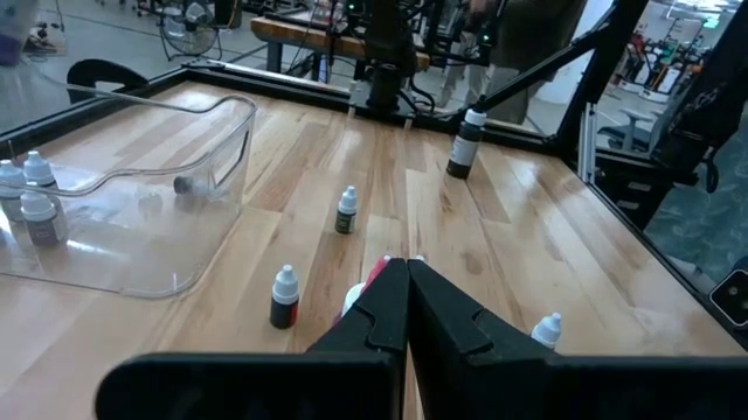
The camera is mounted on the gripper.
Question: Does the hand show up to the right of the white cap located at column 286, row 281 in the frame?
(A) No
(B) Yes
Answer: (B) Yes

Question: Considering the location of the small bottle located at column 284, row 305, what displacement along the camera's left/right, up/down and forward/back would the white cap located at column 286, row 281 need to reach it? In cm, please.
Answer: 0.3 cm to the left, 1.6 cm down and 0.4 cm forward

